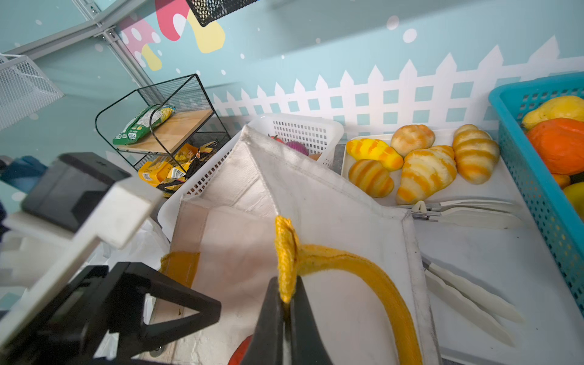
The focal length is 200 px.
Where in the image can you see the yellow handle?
[363,268]

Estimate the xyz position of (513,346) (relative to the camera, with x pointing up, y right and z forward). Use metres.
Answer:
(-0.173, 0.243, 0.220)

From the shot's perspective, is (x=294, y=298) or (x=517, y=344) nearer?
(x=294, y=298)

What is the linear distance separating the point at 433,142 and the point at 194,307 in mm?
466

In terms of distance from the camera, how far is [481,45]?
0.335 m

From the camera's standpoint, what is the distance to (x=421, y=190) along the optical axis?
1.124ft

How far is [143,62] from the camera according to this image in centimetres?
69.2

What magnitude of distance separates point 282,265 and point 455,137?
46.3 cm

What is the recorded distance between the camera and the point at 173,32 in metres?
0.562

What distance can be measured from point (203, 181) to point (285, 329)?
1.524ft

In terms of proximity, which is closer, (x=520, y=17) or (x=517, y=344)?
(x=517, y=344)

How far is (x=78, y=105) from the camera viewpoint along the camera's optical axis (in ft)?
1.955

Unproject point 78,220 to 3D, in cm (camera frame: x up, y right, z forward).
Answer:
(-2.1, -10.2, 10.0)

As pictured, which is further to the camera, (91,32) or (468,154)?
(91,32)

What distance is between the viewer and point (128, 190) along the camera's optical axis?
10.7 centimetres

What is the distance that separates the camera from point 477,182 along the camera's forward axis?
341mm

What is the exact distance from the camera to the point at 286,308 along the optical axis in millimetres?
74

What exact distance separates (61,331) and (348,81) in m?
0.516
